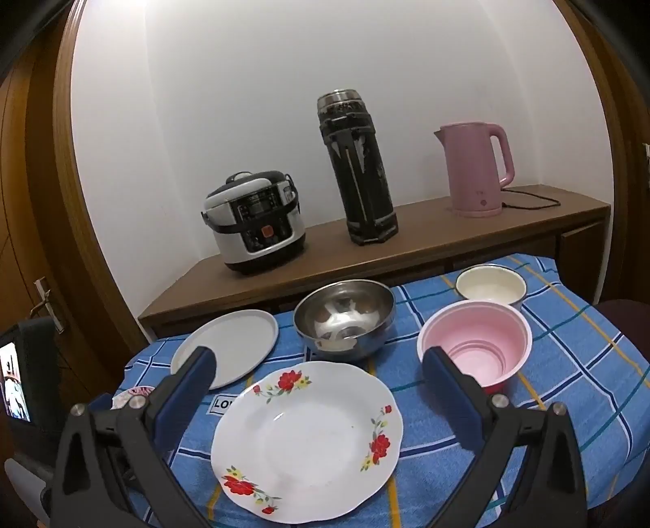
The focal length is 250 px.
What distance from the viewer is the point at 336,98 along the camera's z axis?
1.316 ft

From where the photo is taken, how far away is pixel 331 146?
0.450 meters

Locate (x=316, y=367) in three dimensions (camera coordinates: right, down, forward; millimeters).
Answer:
(-1, 97, 260)

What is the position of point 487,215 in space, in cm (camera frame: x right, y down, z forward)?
(39.8, -14.6, 47.0)

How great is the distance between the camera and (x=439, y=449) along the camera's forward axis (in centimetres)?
15.6

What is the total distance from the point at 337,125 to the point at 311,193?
361 millimetres

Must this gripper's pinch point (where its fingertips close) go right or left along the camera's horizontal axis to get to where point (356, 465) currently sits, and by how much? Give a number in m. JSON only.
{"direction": "right", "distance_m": 0.031}

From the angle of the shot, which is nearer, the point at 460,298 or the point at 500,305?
the point at 500,305

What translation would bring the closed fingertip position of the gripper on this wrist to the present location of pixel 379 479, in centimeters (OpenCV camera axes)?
(4.3, 10.7, 0.1)

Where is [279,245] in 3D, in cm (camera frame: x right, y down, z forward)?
(-7.8, -6.7, 51.2)

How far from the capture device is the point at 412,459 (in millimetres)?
157

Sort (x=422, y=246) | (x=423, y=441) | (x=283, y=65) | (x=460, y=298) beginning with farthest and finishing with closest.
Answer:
1. (x=283, y=65)
2. (x=422, y=246)
3. (x=460, y=298)
4. (x=423, y=441)

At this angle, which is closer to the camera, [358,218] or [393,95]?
[358,218]

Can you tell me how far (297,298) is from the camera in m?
0.465

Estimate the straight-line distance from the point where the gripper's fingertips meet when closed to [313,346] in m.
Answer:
0.146

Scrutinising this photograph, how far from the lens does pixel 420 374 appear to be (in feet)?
0.790

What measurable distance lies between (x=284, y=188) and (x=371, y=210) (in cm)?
19.1

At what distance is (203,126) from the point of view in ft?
2.195

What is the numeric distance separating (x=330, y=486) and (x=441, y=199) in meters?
0.814

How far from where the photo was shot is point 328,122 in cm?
41.2

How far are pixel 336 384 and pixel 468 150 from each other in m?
0.552

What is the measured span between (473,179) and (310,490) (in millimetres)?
625

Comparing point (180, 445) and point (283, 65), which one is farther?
point (283, 65)

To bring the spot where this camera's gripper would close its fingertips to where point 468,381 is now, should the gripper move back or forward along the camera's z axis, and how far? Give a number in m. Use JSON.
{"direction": "back", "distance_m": 0.056}

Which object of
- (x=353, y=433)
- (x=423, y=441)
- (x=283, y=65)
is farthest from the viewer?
(x=283, y=65)

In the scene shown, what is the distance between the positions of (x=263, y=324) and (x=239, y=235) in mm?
192

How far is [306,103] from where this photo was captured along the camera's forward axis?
0.642 m
